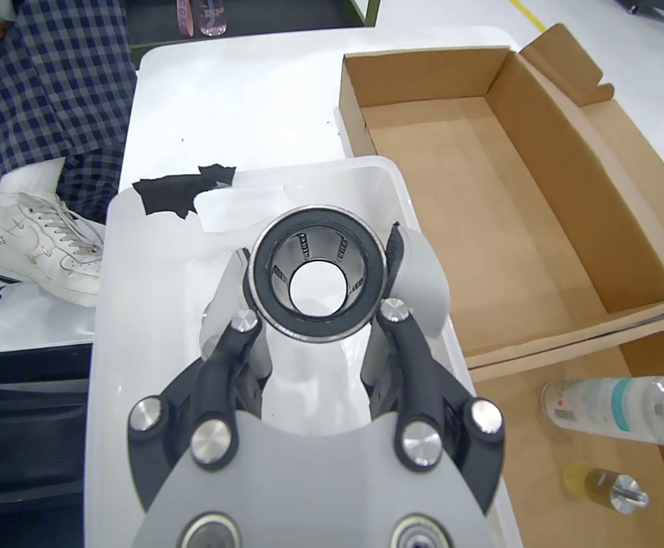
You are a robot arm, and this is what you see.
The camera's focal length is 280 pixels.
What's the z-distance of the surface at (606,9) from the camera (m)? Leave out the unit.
1.996
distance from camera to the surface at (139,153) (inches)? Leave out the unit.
12.1
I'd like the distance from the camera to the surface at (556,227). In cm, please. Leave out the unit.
29.1
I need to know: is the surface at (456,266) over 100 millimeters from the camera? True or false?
True.
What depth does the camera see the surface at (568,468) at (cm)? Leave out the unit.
21.7
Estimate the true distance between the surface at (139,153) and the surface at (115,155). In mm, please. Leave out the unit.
174
